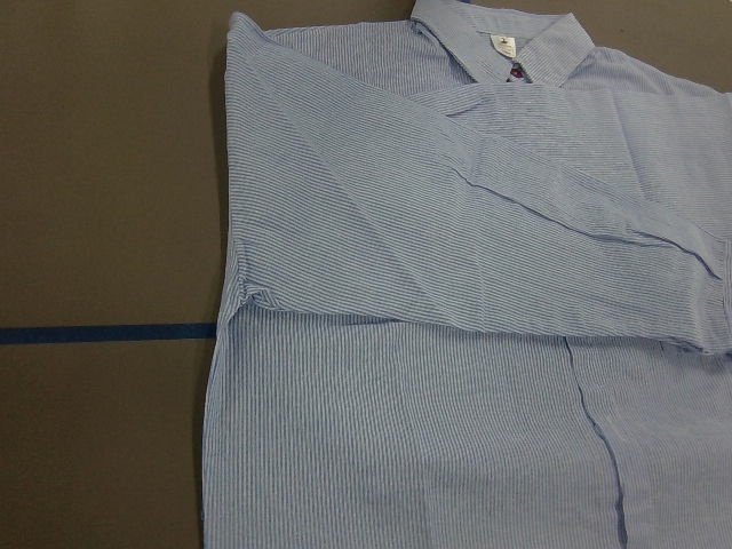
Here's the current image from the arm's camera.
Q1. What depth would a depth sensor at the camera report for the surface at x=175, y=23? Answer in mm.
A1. 423

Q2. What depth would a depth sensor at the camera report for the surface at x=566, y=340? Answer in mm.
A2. 398

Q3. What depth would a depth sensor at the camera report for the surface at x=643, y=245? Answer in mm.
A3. 446

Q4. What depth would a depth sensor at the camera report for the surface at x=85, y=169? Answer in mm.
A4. 356

